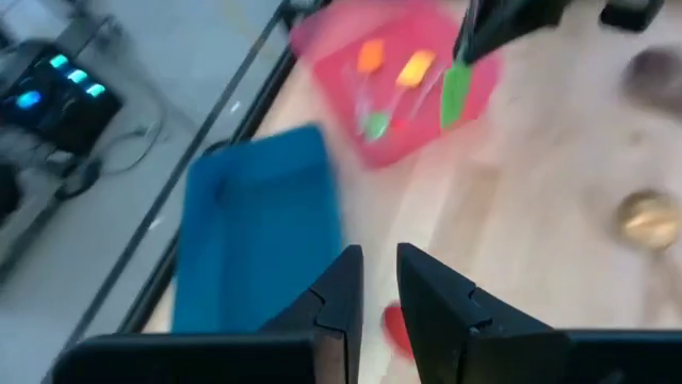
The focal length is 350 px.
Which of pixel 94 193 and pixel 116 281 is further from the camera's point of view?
pixel 94 193

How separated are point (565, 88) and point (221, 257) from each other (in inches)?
18.28

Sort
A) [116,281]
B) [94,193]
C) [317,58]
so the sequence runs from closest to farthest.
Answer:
[317,58] < [116,281] < [94,193]

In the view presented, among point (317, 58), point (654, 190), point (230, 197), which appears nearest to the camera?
point (654, 190)

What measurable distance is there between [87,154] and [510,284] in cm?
254.6

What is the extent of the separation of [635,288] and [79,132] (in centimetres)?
261.9

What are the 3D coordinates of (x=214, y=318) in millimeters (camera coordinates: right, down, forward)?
(-148, 141, 395)

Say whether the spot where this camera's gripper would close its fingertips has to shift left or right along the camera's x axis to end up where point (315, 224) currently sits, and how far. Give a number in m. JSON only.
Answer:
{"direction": "left", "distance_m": 0.044}

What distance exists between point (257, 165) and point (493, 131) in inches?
11.64

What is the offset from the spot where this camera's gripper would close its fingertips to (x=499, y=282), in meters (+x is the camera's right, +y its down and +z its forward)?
(0.140, 0.064, 0.222)

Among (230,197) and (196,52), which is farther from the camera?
(196,52)

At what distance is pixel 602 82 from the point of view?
0.389 metres

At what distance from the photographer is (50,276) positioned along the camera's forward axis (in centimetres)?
173.2

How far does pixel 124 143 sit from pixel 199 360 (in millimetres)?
2426

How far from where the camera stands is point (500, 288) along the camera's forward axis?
1.078ft

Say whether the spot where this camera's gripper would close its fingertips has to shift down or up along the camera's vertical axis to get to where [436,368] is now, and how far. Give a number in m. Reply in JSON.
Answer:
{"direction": "down", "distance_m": 0.018}

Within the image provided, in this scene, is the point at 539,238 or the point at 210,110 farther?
the point at 210,110

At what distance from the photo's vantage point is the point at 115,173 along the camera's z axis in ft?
6.409

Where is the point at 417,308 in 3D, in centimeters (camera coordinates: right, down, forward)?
(1.8, 2.8, 8.5)

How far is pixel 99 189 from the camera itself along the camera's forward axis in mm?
1926

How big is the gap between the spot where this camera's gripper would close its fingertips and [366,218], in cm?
29.5

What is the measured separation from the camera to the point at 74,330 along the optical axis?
154.3 cm

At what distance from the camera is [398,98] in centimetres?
46.7

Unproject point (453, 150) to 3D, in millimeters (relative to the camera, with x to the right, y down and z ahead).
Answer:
(130, -53, 409)

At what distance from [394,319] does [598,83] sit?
13.81 inches

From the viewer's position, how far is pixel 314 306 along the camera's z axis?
66 millimetres

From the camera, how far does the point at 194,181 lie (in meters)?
0.431
